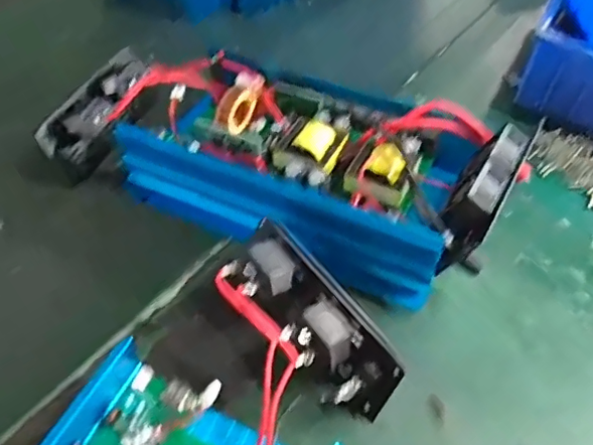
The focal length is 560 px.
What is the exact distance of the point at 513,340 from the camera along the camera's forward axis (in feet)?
1.27

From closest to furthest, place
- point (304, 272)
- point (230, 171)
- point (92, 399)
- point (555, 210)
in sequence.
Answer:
point (92, 399)
point (304, 272)
point (230, 171)
point (555, 210)

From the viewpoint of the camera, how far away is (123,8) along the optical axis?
24.38 inches

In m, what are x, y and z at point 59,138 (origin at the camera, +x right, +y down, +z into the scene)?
(-0.189, -0.067, 0.446)

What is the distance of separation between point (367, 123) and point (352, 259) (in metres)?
0.13

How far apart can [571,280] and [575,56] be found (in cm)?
20.1

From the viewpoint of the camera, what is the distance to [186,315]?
377mm

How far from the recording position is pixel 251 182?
1.338 feet

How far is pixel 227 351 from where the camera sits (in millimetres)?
368

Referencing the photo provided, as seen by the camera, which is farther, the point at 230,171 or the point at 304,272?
the point at 230,171

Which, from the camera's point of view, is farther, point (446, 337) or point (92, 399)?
point (446, 337)

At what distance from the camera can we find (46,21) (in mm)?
597

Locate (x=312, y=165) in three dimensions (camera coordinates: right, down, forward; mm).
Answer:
(12, -42, 417)

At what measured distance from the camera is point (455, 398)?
36.3 cm

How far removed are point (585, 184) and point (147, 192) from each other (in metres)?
0.38

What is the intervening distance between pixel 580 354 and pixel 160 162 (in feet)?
1.09

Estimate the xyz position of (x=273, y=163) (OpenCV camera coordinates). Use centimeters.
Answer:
(-1.8, -4.6, 43.6)

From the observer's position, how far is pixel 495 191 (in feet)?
1.20

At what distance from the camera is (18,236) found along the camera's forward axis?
0.57 m

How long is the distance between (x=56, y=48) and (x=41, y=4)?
46 mm

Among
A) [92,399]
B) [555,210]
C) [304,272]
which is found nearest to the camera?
[92,399]

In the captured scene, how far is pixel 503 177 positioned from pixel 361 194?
95mm

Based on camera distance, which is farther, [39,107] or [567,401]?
[39,107]
